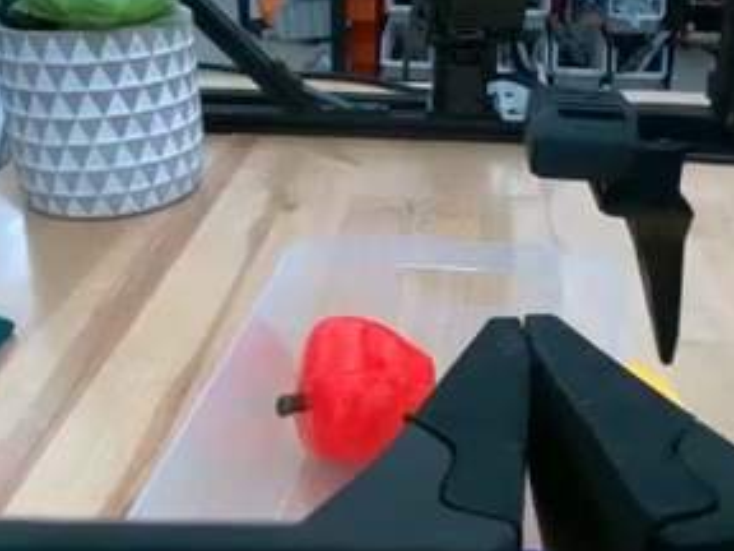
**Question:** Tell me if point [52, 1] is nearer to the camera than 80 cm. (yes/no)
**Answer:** yes

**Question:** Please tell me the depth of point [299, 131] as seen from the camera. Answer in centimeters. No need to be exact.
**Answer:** The z-distance from the camera to point [299, 131] is 73 cm.

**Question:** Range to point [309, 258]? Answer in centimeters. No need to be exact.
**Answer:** In camera coordinates, point [309, 258] has a depth of 53 cm.

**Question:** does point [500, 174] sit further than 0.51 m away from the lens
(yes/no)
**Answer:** yes

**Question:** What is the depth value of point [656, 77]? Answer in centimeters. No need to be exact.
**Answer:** Seen from the camera, point [656, 77] lies at a depth of 232 cm.

